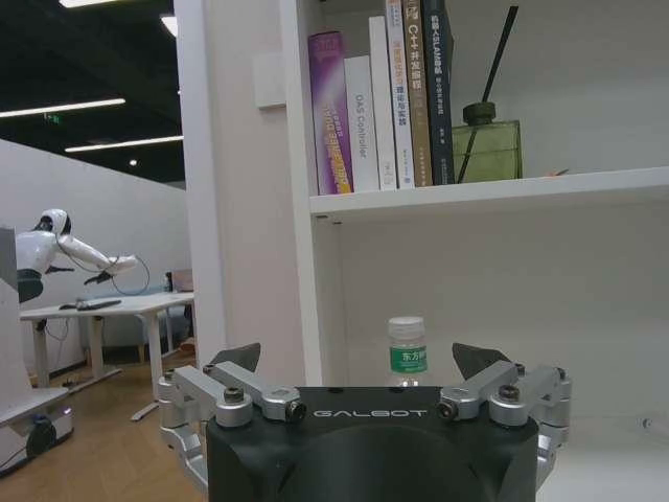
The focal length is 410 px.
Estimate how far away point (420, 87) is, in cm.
47.3
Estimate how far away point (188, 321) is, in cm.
434.4
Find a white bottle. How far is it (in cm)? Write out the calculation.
Location: (405, 329)
Edges: (390, 352), (426, 351)
Span in pixels = sqrt((426 - 390)^2 + (352 - 351)^2) = 36 px
Actual span ≈ 3.9 cm
Distance = focal length * actual span / span in pixels = 410 * 3.9 / 36 = 44.4 cm
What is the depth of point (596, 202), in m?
0.543
